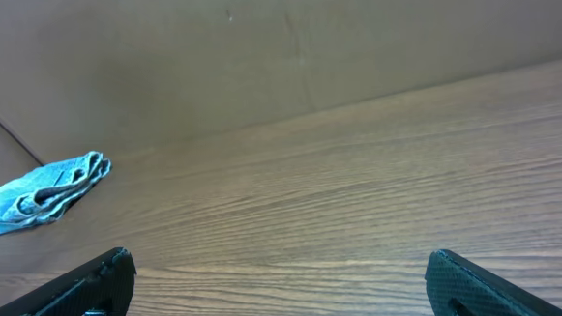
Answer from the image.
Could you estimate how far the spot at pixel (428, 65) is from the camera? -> About 54.7 cm.
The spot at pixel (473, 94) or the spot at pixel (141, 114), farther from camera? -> The spot at pixel (141, 114).
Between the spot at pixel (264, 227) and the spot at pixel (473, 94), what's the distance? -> About 39.2 cm.
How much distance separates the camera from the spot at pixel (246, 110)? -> About 66.9 cm.
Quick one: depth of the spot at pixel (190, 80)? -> About 64.7 cm.
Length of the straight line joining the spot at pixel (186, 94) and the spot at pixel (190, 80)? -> About 3.7 cm.
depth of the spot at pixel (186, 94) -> About 67.1 cm.
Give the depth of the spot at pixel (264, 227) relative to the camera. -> About 39.1 cm.
